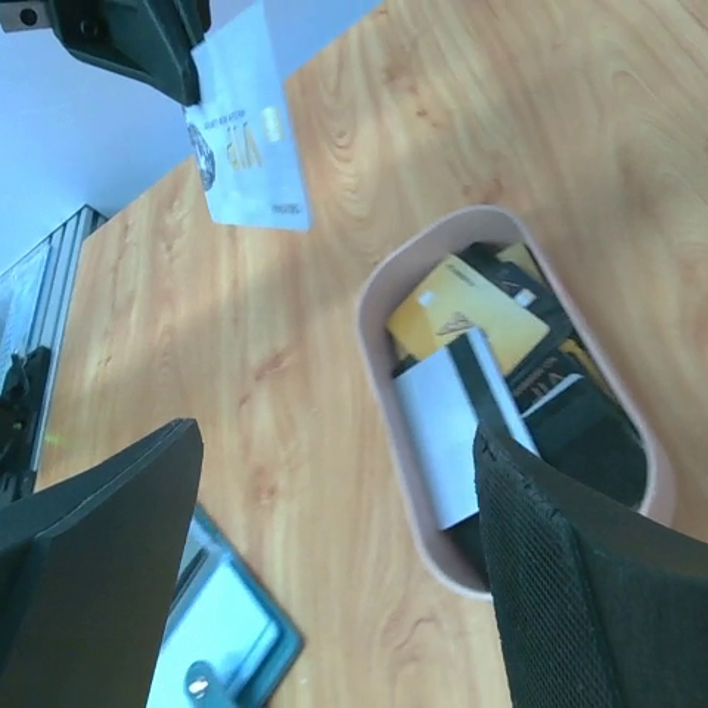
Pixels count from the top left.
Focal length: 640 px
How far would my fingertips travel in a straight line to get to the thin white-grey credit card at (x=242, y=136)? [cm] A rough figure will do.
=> Estimated at 9cm.
